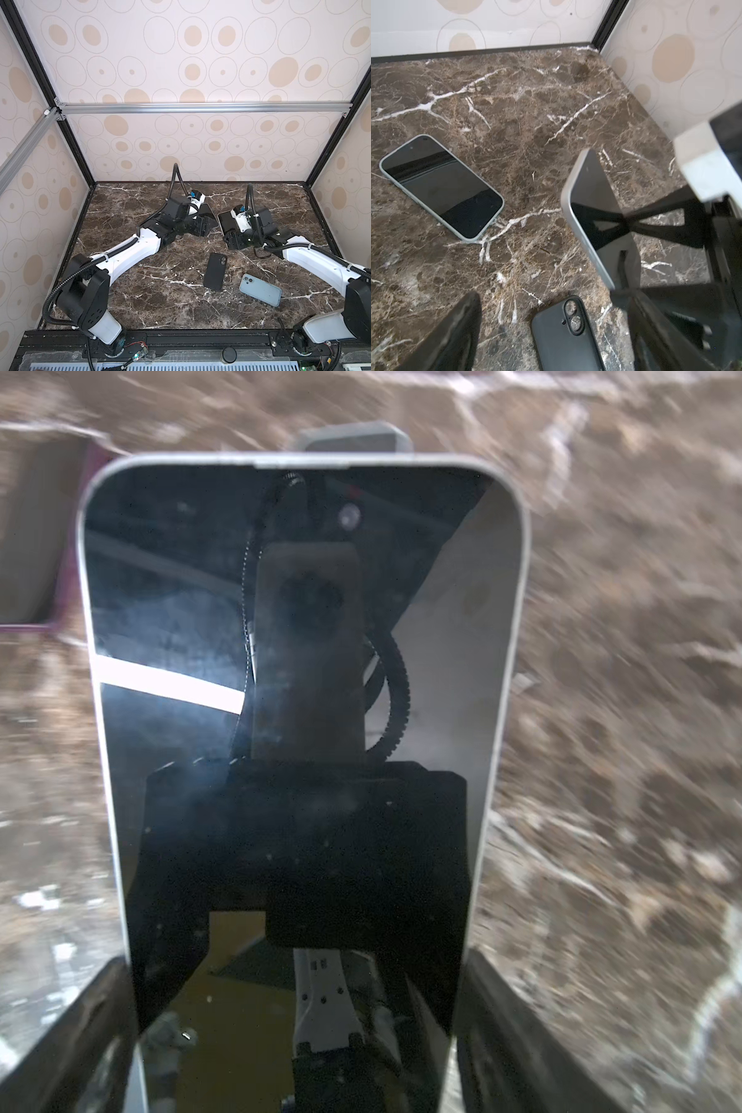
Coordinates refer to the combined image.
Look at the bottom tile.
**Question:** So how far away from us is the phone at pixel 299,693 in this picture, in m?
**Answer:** 0.073

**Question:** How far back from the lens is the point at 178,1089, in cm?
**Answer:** 7.7

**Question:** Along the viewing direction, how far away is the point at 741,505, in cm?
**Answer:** 26.0

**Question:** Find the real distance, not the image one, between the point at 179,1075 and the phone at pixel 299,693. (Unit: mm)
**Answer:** 75

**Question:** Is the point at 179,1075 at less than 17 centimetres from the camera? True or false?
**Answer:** True

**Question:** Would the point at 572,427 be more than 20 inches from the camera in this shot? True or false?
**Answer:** False

